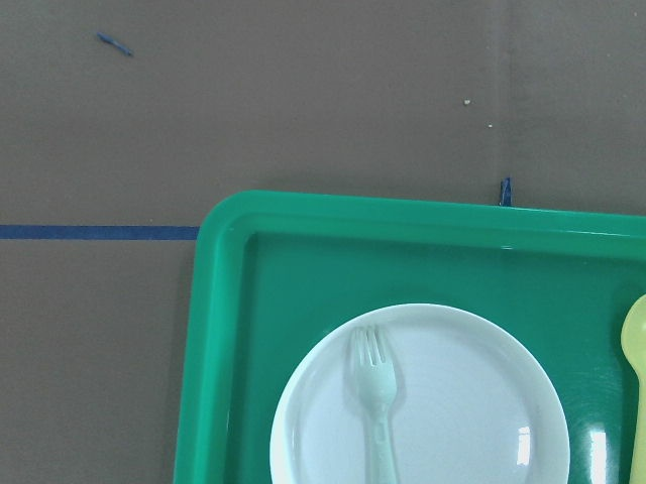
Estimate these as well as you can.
Q1. What's the depth of the point at (x=315, y=424) in this frame?
A1. About 12.0 inches

Q2. From the camera, how far is the point at (x=495, y=172)?
A2. About 12.6 inches

Q3. How distant is the point at (x=495, y=172) from the point at (x=413, y=393)?
A3. About 6.2 inches

